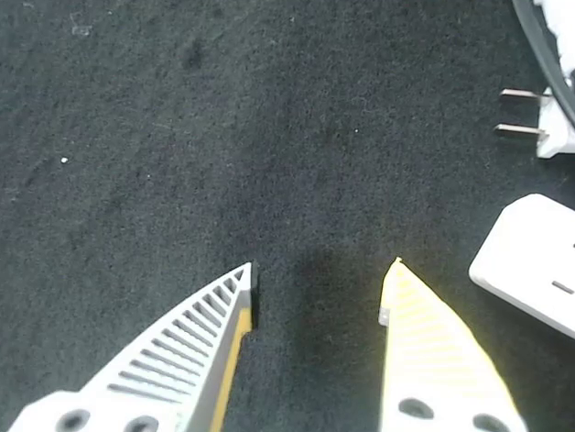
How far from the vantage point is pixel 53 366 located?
0.14m

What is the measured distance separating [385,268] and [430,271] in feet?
0.04

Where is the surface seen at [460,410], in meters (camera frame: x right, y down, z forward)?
(0.031, 0.034, 0.074)

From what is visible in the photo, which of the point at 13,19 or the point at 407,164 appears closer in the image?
the point at 407,164

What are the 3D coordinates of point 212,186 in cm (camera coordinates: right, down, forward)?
(-2.6, -1.0, 14.4)

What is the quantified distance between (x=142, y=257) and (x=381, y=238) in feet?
0.27

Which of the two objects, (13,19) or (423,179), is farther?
(13,19)

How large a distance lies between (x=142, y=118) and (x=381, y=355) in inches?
4.58

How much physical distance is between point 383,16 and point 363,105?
0.111ft

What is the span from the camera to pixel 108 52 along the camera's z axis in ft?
0.52

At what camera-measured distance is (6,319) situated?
14.6 centimetres

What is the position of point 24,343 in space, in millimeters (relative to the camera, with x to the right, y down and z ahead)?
(-92, 44, 144)

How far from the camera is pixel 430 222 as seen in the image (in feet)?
0.44

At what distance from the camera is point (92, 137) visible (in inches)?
6.03

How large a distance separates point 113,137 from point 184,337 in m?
0.09

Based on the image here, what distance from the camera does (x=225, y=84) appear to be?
0.15 metres

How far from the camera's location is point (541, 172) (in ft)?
0.43

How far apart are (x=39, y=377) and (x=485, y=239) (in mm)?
155

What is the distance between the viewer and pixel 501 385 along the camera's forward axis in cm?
8.1

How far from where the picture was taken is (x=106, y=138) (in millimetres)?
152
